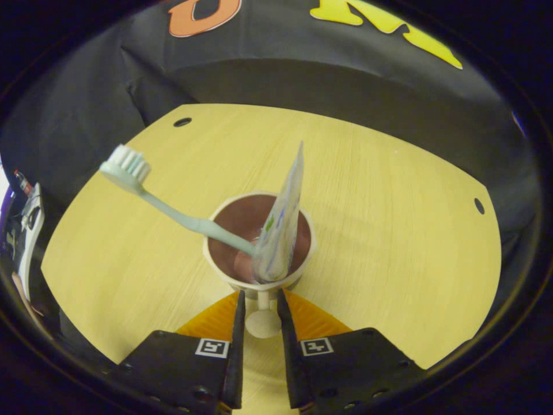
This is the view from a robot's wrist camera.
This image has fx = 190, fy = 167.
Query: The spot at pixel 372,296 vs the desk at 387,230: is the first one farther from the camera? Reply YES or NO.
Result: NO
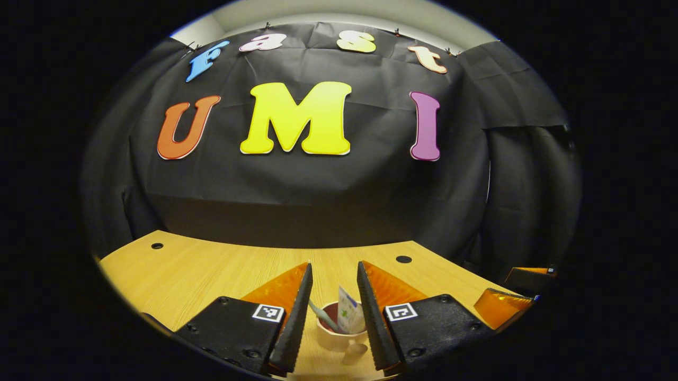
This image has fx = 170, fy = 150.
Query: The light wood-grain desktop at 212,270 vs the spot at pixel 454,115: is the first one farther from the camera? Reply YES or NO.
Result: NO
